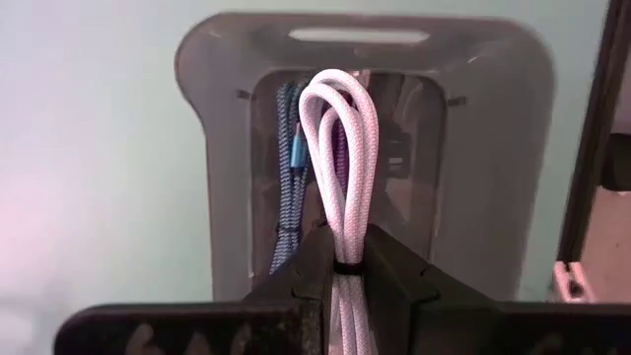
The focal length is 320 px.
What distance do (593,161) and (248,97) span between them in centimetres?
21.6

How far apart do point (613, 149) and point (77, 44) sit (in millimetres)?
331

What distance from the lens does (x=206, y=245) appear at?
214 mm

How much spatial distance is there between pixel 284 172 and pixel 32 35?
6.64 inches

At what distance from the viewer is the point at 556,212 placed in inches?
8.03

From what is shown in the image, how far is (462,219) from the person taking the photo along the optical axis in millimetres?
206

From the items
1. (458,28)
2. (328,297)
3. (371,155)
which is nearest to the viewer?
(328,297)

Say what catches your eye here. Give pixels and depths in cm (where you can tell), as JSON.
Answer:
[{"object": "white looped cable", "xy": [343, 148]}, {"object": "grey plastic bin", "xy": [218, 148], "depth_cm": 20.0}]

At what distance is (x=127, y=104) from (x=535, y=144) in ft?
0.827

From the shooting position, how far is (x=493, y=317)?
0.128ft

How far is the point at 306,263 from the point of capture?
7.4cm

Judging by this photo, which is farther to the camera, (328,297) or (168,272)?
(168,272)

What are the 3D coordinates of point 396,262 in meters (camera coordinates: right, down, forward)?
(0.019, 0.020, 0.076)

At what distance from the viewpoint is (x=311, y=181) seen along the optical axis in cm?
19.5

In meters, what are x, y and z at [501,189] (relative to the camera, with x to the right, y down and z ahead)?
(0.116, 0.006, 0.202)

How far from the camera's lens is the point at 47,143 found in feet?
0.659

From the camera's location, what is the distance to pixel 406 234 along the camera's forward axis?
0.686 feet

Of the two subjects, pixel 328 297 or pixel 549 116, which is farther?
pixel 549 116
